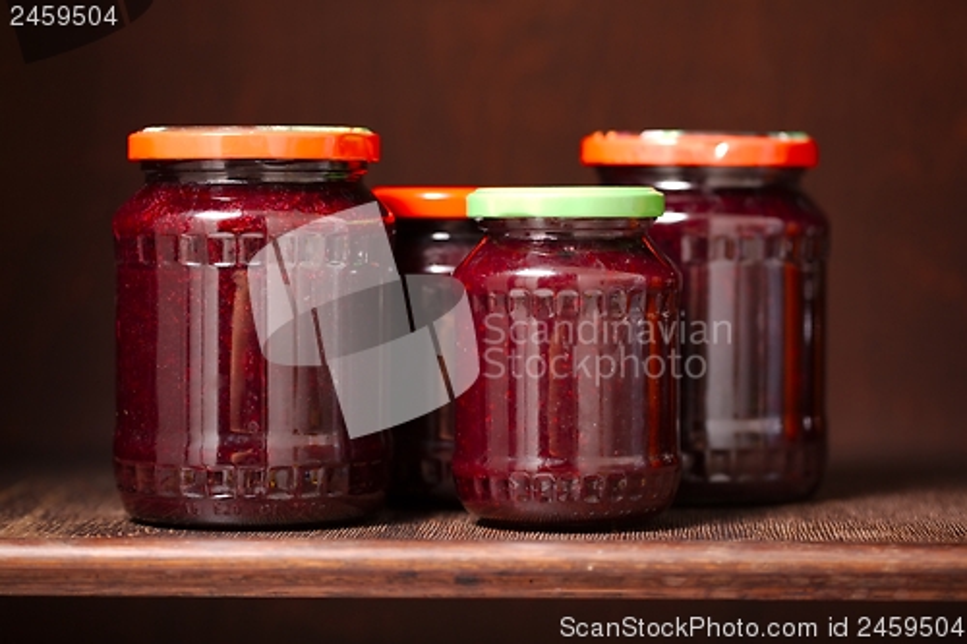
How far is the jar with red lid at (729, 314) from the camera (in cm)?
101.2
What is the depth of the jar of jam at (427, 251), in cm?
99.9
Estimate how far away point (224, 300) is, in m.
0.95
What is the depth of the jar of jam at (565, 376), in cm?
94.1
